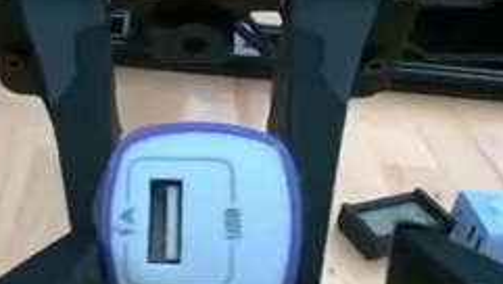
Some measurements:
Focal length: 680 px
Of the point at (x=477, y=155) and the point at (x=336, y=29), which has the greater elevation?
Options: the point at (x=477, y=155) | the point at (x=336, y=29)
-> the point at (x=336, y=29)
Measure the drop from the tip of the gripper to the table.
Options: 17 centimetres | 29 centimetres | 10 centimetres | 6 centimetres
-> 17 centimetres
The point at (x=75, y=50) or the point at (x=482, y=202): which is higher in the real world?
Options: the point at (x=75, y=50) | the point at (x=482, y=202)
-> the point at (x=75, y=50)
